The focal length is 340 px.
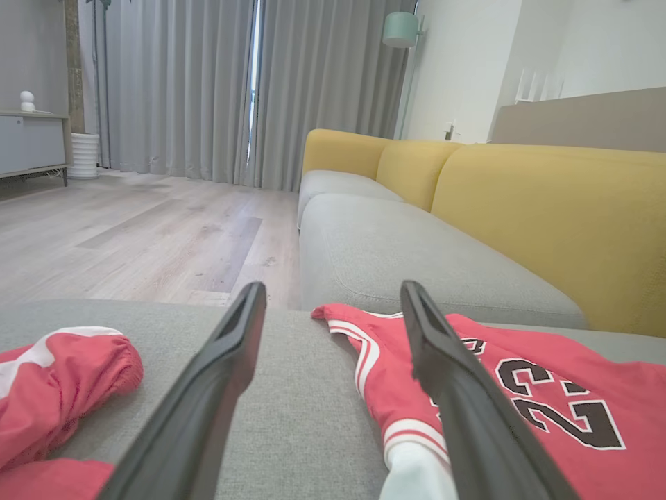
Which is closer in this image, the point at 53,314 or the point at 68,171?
the point at 53,314

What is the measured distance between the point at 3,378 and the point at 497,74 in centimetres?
214.6

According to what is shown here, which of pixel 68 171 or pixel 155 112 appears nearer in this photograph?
pixel 68 171

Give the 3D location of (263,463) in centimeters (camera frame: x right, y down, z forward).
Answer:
(-4.5, 13.9, 21.3)

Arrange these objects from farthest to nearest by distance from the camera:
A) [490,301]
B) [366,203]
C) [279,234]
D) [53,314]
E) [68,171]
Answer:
1. [68,171]
2. [279,234]
3. [366,203]
4. [490,301]
5. [53,314]

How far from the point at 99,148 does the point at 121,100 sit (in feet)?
1.681

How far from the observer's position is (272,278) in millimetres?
1413

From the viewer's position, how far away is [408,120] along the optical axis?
124.70 inches

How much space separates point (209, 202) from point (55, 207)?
3.127ft

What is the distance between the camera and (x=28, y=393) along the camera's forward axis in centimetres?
18.9

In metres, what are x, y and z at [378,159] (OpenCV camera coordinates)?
(0.365, -0.723, 2.752)

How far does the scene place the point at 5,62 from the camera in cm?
212.7

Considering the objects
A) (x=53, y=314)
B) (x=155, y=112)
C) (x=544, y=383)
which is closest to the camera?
(x=544, y=383)

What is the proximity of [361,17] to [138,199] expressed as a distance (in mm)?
2616

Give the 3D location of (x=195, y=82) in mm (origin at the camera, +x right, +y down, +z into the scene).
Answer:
(-1305, -1593, 3267)

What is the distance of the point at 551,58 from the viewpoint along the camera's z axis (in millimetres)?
1715

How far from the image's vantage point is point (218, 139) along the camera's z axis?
3427 millimetres

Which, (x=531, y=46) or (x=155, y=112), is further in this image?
(x=155, y=112)

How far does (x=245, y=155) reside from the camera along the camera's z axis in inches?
138.00

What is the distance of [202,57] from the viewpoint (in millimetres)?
3214

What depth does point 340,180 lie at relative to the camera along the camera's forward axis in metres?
2.085

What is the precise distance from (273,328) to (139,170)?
368.4 centimetres

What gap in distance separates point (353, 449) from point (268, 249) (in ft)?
5.196
